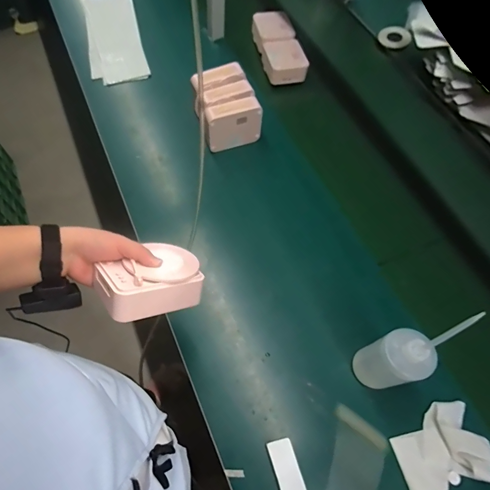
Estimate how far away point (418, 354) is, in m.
0.488
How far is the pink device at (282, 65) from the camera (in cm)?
91.6
